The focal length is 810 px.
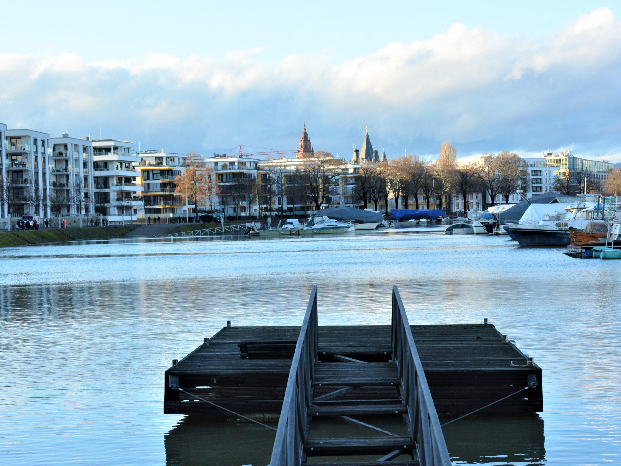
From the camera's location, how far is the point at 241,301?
24.1 meters

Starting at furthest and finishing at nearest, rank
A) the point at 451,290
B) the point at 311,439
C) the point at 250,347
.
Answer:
the point at 451,290
the point at 250,347
the point at 311,439

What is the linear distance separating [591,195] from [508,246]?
707cm

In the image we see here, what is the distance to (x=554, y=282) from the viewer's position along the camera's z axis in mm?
28269

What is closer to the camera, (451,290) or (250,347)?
(250,347)

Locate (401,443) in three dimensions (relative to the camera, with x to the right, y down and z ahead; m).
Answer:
(0.89, 2.05, 7.88)

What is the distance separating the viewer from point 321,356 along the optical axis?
1217 centimetres

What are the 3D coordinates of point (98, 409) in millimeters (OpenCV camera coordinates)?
(-2823, 2349, 10951)

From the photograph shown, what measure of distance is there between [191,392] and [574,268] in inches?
1116

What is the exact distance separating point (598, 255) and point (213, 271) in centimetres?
2033

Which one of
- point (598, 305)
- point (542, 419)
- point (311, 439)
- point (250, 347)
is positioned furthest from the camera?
point (598, 305)

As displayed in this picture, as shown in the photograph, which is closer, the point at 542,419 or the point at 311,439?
the point at 311,439

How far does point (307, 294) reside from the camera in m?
25.8

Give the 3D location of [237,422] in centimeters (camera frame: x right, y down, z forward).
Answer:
(-93, 241, 1038)

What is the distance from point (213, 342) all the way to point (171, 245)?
2495 inches

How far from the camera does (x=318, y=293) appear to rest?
26527 millimetres

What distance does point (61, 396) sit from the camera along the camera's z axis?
38.4ft

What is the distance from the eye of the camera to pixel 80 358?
14.8 metres

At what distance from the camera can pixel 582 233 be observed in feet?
158

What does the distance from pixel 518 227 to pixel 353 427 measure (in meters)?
50.5

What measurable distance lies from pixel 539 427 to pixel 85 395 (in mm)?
6319

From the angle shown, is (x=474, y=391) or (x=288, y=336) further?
(x=288, y=336)

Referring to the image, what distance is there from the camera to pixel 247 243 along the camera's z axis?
259ft
